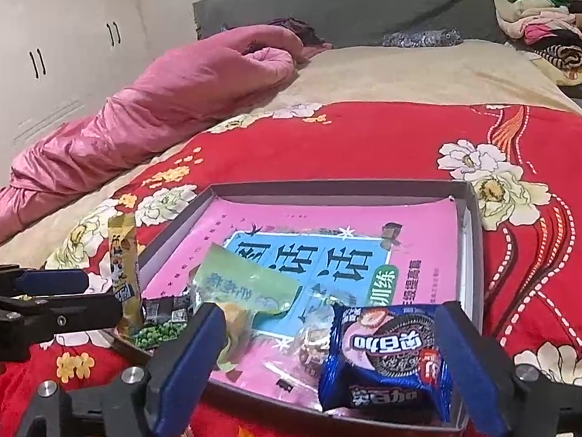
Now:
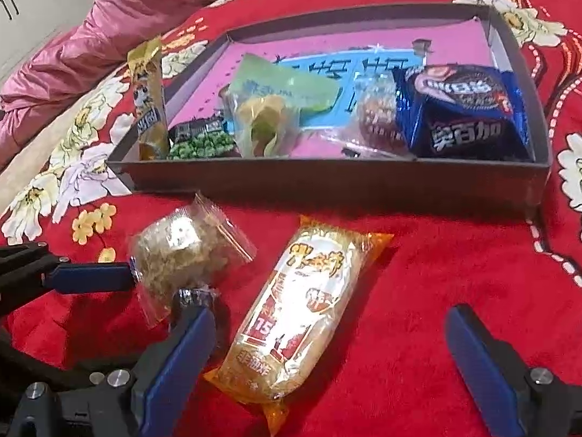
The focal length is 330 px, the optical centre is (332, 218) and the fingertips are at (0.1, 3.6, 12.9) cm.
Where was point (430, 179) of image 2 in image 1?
[347, 428]
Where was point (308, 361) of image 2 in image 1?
out of view
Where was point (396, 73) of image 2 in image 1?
[337, 308]
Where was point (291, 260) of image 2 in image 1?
out of view
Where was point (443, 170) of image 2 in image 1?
[357, 424]
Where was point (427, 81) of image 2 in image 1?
[355, 337]
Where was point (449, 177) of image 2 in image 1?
[364, 429]
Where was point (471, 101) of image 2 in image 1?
[392, 365]
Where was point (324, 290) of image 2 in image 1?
out of view
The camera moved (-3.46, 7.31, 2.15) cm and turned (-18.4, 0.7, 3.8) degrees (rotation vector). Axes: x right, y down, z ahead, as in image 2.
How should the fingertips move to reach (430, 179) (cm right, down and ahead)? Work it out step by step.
In image 1: (347, 428)
Lens distortion: too large to triangulate
Depth by eye ~ 14.8 cm
Right of the camera ~ 4.6 cm
Down from the camera ~ -1.9 cm
Offset = (right, down, depth) - fingertips = (4.6, -1.9, 14.8) - (0.1, 3.6, 12.9) = (4.5, -5.5, 1.9) cm
If I closed now, would that point be between the fingertips? no
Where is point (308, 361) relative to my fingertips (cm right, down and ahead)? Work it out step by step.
In image 1: out of view, so can't triangulate
Depth by eye ~ 12.2 cm
Right of the camera ~ -1.0 cm
Down from the camera ~ 5.7 cm
Offset = (right, down, depth) - fingertips = (-1.0, 5.7, 12.2) - (0.1, 3.6, 12.9) = (-1.1, 2.1, -0.7) cm
If I closed now, would that point be between the fingertips? maybe
